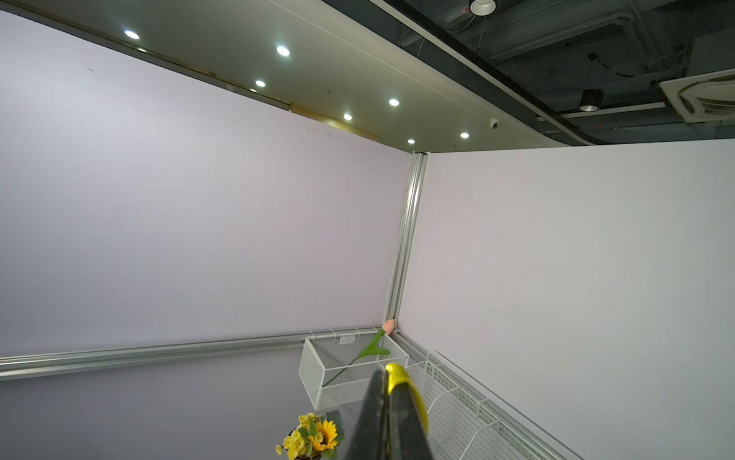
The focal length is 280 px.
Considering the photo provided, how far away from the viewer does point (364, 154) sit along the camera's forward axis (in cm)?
85.2

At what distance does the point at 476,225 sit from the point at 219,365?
72.4 cm

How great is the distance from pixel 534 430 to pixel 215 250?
783 mm

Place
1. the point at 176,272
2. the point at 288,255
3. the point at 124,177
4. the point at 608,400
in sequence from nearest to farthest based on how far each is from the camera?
the point at 608,400 → the point at 124,177 → the point at 176,272 → the point at 288,255

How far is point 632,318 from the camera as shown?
0.456 metres

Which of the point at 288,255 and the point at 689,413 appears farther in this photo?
the point at 288,255

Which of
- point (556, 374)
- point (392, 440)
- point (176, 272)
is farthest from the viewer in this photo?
point (176, 272)

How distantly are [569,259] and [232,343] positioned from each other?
776mm

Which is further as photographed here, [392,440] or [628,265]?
[628,265]

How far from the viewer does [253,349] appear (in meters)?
0.738

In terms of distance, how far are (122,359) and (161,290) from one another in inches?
5.36

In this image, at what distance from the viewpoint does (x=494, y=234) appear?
69.6 centimetres

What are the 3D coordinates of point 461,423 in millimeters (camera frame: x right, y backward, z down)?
(234, -690, 443)

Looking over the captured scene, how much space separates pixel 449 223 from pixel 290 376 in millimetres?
605

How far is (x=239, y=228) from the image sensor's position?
0.706m

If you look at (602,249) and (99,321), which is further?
(99,321)

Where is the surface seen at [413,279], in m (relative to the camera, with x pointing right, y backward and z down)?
(0.154, -0.924, 0.150)

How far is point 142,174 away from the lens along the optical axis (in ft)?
1.973

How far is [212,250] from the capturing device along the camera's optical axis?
684 millimetres

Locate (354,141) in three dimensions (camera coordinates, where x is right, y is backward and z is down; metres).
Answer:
(-0.034, -0.829, -0.239)

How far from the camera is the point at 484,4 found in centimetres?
176.8

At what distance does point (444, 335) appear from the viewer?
79.2 cm

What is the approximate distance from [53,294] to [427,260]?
2.725ft
